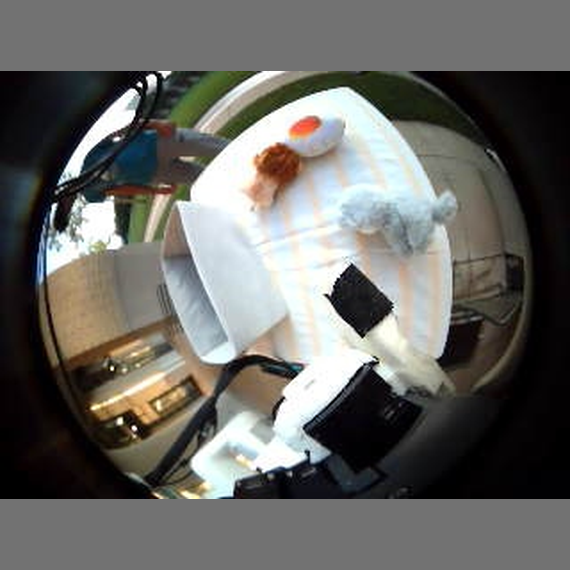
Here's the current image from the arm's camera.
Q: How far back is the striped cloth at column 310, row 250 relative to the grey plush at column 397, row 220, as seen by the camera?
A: 13.2cm.
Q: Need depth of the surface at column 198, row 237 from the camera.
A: 21.2cm.
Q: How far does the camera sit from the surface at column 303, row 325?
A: 30.0cm.
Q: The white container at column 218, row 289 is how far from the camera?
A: 20.0cm.
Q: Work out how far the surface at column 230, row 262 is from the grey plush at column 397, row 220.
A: 27.7cm.
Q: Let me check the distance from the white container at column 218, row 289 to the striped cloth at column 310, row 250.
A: 18.3cm.
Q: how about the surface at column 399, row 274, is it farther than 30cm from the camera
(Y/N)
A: N.
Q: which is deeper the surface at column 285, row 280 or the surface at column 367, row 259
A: The surface at column 285, row 280.
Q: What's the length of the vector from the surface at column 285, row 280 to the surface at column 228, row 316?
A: 15.0cm.
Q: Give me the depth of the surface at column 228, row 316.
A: 19.4cm.
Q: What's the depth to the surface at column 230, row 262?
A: 24.8cm.
